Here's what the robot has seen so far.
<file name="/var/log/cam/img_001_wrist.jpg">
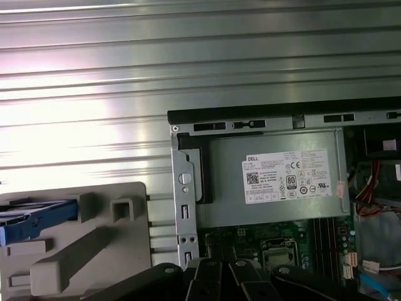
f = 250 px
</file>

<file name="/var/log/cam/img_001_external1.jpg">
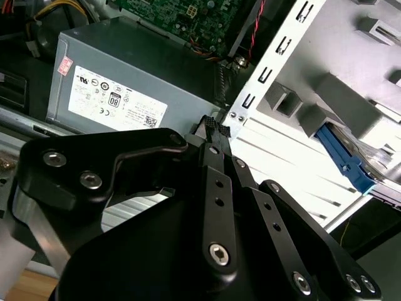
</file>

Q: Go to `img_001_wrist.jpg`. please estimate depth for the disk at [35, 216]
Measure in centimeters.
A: ~24.1cm
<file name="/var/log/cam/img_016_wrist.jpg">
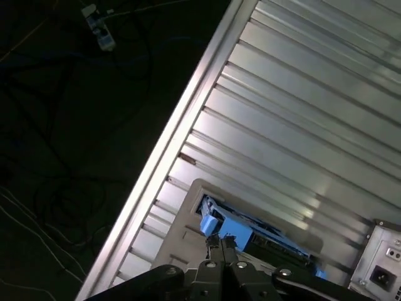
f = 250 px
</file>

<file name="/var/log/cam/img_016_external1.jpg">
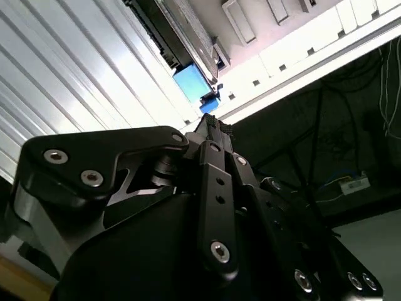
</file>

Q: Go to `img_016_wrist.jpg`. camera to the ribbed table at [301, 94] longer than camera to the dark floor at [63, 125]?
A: No
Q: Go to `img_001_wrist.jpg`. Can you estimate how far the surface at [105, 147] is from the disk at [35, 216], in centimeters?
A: ~15.0cm
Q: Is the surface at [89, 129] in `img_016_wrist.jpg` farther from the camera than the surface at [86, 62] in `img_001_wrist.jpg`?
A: Yes
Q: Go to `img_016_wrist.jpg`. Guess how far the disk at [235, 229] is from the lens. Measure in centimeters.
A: ~21.5cm
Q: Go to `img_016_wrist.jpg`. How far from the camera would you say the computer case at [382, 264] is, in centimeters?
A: ~34.2cm
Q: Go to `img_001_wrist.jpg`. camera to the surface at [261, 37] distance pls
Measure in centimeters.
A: ~38.3cm
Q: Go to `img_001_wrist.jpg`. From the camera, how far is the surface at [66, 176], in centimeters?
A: ~37.0cm
